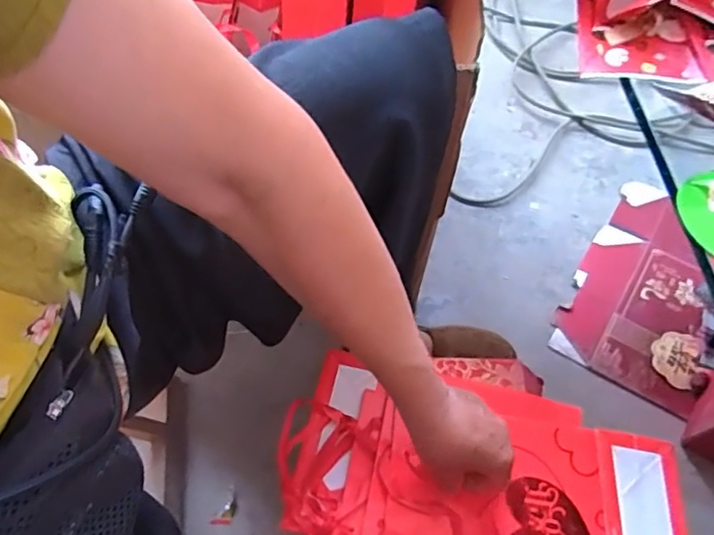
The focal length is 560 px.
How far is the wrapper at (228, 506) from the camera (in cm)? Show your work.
Endpoints: (234, 486), (211, 524)
Real size ≈ 5.8 cm
Size in pixels = sqrt((234 - 211)^2 + (524 - 486)^2) = 44 px
Depth = focal length * real size / size in pixels = 560 * 5.8 / 44 = 73.8 cm
